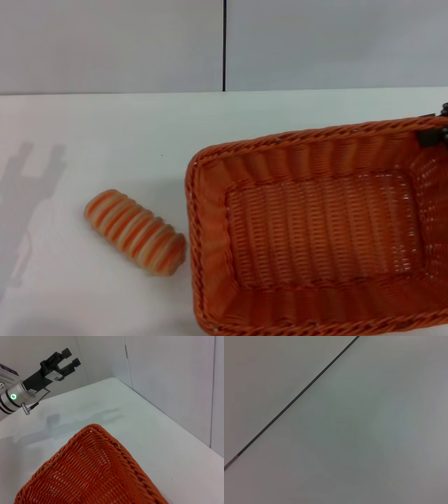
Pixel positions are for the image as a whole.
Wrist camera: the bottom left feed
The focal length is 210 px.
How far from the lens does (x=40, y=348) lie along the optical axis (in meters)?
1.32

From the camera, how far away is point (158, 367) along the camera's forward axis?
561mm

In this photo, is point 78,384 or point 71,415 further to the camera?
point 78,384

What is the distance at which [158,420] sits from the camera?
2.013 ft

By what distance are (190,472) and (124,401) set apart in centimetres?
38.7

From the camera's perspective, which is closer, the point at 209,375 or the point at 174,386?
the point at 209,375

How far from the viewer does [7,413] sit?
61.1cm

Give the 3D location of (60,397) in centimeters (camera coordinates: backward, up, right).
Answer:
(-91.3, 9.9, -23.2)

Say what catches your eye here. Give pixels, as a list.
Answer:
- orange basket [91, 472]

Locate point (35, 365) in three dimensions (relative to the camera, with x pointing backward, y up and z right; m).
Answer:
(-1.347, 0.348, -0.497)

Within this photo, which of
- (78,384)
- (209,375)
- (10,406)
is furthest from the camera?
(78,384)

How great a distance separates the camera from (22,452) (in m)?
0.64

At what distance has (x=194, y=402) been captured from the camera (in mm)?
473

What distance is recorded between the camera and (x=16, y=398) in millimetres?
590

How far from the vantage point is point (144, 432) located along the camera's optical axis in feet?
1.92

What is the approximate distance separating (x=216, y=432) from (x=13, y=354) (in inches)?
48.30

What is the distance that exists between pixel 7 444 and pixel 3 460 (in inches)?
3.18

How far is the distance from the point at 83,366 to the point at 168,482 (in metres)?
1.21
